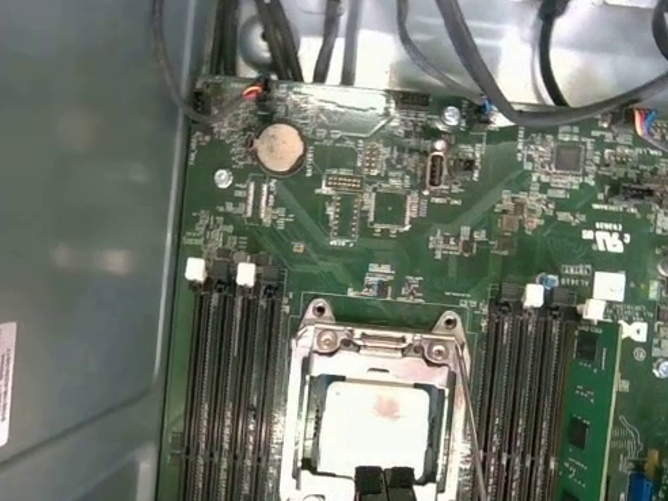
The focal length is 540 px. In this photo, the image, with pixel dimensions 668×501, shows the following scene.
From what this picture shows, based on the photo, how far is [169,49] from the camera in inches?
8.42

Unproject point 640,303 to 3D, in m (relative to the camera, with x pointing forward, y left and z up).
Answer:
(0.223, -0.131, -0.023)

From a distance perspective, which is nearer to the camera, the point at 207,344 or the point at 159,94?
the point at 159,94

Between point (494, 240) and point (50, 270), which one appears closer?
point (50, 270)

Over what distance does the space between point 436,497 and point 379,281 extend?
0.09m

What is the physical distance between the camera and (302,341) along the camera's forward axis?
0.741ft

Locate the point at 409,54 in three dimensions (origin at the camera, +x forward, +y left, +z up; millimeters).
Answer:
(247, -34, 88)

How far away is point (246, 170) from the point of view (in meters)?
0.23

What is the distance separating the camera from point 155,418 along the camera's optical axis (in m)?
0.23

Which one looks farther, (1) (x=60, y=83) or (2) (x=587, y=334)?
(2) (x=587, y=334)

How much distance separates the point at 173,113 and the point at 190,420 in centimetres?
12.7

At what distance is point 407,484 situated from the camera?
0.464 feet

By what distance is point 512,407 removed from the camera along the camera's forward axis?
0.22 metres

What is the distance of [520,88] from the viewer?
0.799 ft

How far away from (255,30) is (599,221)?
174mm

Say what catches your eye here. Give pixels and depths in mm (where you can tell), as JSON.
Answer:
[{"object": "thin wire lever", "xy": [477, 467]}, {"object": "cpu cover", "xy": [378, 345], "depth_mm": 221}, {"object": "motherboard", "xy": [384, 211], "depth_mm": 230}]

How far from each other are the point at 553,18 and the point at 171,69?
0.532ft

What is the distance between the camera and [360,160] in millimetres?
232
